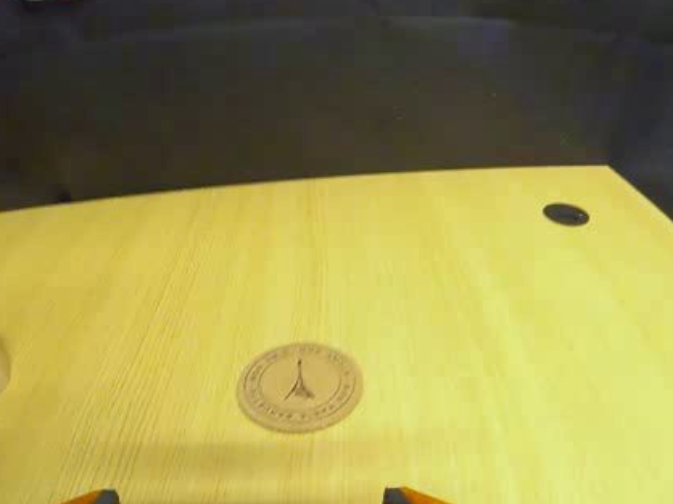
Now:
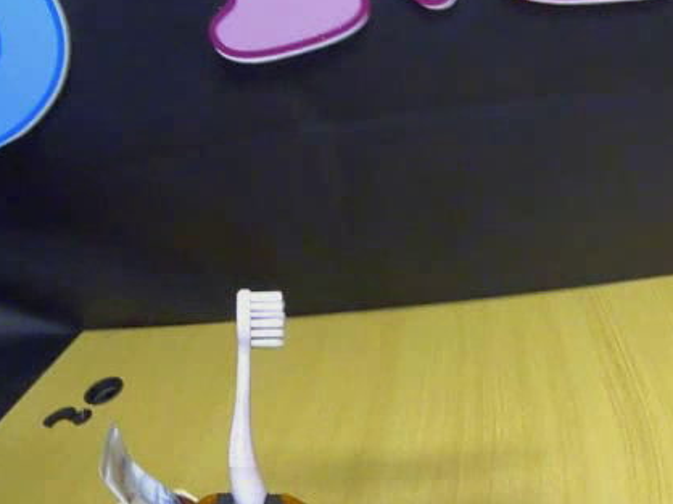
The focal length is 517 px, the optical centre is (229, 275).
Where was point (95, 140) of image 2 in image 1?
out of view
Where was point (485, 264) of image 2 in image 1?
[212, 156]
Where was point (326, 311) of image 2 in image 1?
[97, 197]
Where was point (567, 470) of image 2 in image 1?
[245, 292]
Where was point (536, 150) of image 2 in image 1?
[243, 64]
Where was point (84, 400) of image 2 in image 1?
out of view
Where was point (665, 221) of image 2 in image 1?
[368, 124]
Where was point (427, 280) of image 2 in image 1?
[167, 169]
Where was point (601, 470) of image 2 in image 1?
[274, 292]
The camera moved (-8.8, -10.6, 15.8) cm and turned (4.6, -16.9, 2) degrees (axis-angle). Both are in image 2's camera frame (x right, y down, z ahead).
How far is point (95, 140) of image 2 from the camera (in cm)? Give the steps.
Same point in image 1: out of view, so can't triangulate
Depth: about 44.8 cm
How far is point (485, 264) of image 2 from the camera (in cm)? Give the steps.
Same point in image 1: (212, 156)
Lens distortion: too large to triangulate
Depth: about 45.5 cm
